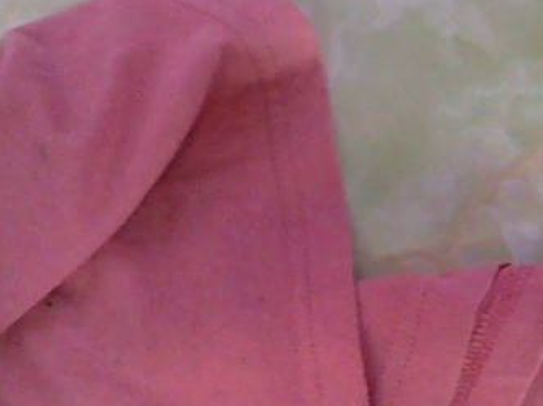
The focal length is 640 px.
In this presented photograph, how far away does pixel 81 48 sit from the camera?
224 mm

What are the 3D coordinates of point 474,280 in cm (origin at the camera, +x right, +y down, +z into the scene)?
(6.0, 2.3, 18.3)

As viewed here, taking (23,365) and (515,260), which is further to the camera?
(23,365)

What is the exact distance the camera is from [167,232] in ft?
0.719

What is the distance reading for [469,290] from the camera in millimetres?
183

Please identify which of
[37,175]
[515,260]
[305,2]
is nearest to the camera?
[515,260]

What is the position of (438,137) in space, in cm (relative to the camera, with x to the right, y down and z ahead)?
(5.4, -2.1, 20.3)

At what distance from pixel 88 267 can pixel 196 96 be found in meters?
0.067

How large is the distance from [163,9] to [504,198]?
0.126 m

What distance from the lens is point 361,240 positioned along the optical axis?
20.2 cm

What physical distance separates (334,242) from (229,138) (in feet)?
0.167

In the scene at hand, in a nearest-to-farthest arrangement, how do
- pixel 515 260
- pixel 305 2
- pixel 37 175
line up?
pixel 515 260 → pixel 37 175 → pixel 305 2

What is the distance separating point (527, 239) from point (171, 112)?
11.7cm

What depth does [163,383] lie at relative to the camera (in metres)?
0.202

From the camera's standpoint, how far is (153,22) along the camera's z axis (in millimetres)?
219

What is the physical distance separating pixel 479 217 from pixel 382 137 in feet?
0.136

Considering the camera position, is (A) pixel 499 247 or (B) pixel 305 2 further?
(B) pixel 305 2

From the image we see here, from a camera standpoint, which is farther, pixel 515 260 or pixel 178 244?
pixel 178 244

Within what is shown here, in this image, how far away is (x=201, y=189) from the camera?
8.66 inches

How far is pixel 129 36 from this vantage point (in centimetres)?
22.0

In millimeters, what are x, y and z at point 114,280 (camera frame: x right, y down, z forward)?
(-51, 26, 219)

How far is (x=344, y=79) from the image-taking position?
218mm

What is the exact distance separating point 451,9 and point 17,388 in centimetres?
18.7
